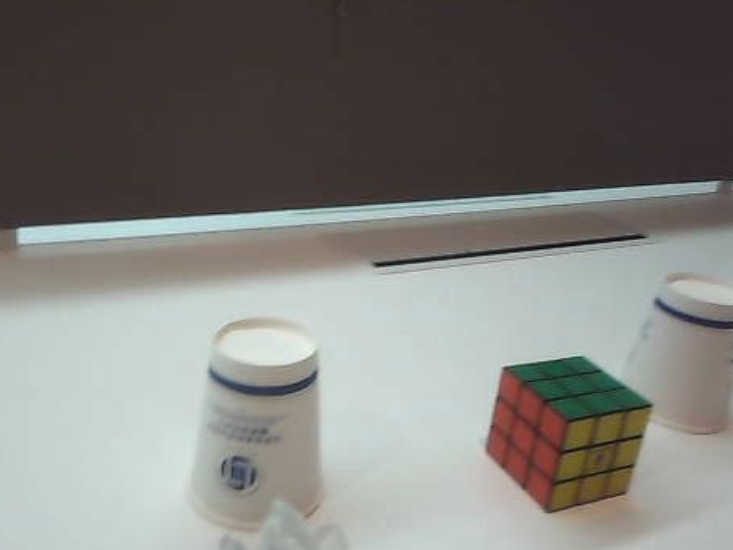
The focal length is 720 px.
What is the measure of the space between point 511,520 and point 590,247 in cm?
50.2

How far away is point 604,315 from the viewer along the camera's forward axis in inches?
25.41

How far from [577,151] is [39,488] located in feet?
2.497

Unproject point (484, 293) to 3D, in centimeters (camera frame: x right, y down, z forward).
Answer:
(10.7, 1.7, 66.5)

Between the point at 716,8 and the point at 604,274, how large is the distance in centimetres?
43.7

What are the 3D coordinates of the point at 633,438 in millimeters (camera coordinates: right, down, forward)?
(140, 87, 393)

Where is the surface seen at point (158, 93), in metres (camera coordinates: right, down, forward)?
(-0.188, -0.164, 0.650)

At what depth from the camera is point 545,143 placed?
0.899 meters

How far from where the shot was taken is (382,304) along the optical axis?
2.027 ft

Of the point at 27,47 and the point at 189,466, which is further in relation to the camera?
the point at 27,47

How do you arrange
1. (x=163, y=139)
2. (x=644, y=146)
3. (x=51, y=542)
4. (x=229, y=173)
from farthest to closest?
(x=644, y=146) > (x=229, y=173) > (x=163, y=139) > (x=51, y=542)

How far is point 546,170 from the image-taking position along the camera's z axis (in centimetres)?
91.8

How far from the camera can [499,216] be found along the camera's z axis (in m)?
0.898

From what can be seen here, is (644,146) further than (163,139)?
Yes

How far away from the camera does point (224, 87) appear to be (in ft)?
2.223

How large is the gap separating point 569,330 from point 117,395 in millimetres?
363

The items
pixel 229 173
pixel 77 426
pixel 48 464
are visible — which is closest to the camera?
pixel 48 464

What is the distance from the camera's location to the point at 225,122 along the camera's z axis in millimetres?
691

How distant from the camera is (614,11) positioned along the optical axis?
86.8cm

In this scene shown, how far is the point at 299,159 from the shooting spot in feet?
2.445

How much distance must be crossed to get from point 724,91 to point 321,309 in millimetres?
722

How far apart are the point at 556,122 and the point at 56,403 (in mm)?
676

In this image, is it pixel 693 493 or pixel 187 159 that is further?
pixel 187 159
